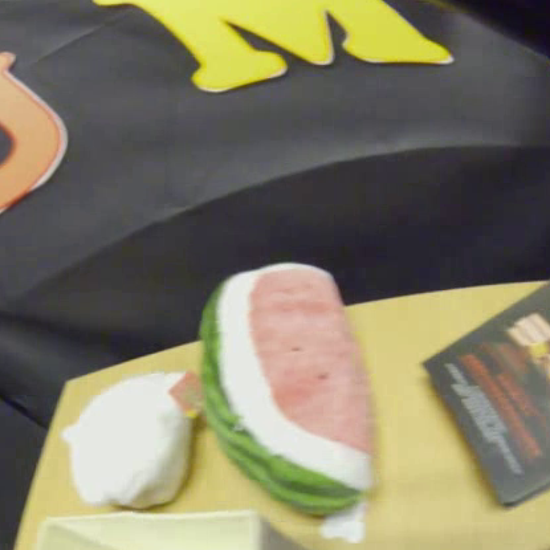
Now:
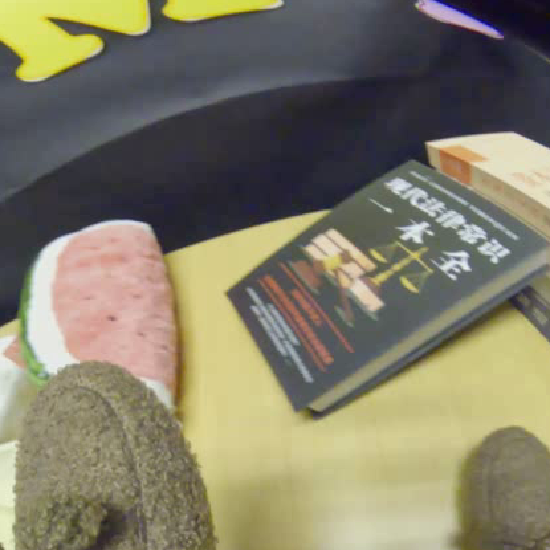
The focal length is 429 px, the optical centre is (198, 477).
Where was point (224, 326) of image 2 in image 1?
[412, 400]
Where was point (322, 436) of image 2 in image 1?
[510, 525]
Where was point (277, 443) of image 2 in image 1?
[469, 529]
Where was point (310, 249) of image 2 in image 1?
[514, 333]
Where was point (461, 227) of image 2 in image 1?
out of view
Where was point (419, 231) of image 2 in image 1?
out of view
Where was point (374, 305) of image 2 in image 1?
out of view
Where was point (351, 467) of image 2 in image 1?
out of view
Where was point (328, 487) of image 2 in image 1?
out of view
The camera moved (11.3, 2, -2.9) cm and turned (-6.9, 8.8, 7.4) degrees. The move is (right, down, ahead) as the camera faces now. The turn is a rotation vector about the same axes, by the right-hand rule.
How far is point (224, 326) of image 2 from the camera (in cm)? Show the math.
Same point in image 1: (412, 400)
Lens distortion: too large to triangulate
Estimated depth ≈ 43.2 cm
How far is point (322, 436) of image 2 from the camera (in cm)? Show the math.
Same point in image 1: (510, 525)
Lens distortion: too large to triangulate
Estimated depth ≈ 35.5 cm
